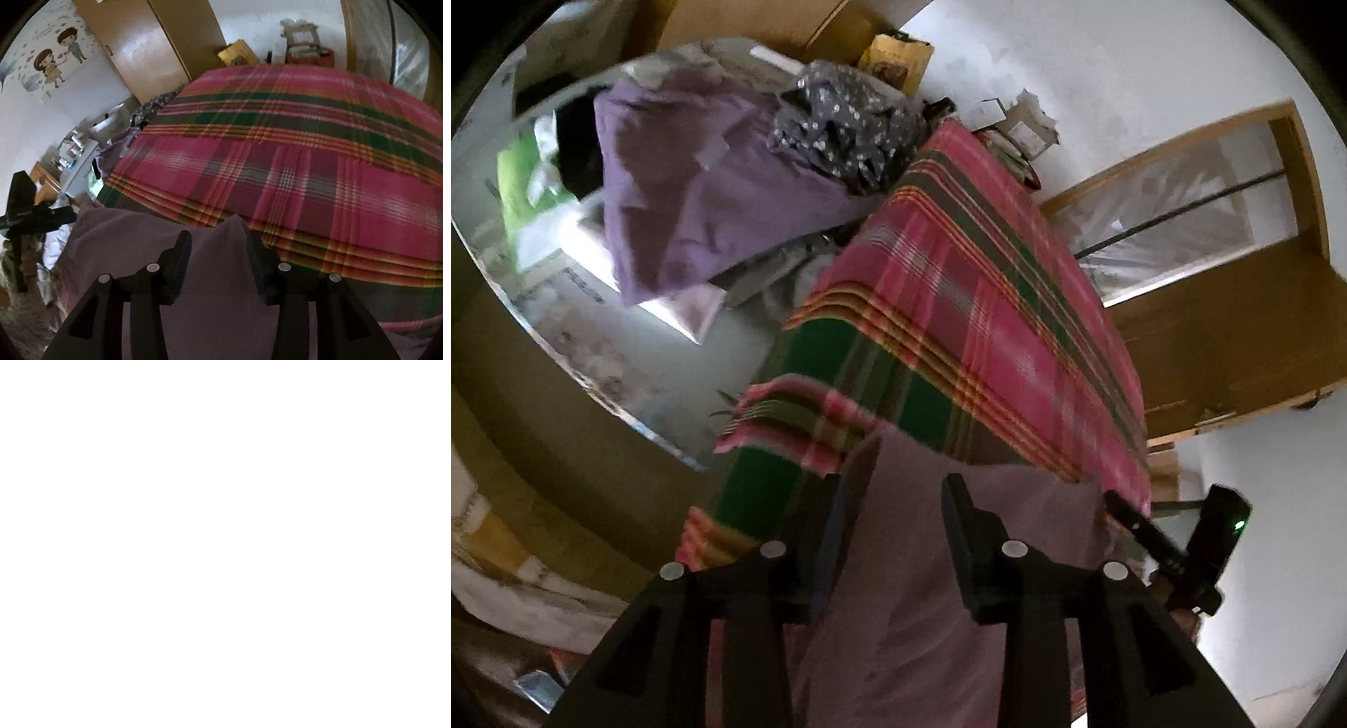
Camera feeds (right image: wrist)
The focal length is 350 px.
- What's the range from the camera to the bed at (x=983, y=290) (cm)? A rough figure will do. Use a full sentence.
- The bed at (x=983, y=290) has a depth from the camera of 27 centimetres.
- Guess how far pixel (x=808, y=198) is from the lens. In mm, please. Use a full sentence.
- In camera coordinates, pixel (x=808, y=198) has a depth of 280 millimetres.
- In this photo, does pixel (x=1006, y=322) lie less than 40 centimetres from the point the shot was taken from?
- Yep
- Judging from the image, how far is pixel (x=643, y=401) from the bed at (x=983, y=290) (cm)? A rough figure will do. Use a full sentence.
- From pixel (x=643, y=401) to the bed at (x=983, y=290) it is 28 centimetres.
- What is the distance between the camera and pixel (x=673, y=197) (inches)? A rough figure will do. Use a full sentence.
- From where the picture was taken, pixel (x=673, y=197) is about 7 inches away.
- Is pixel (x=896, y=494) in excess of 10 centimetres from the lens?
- Yep
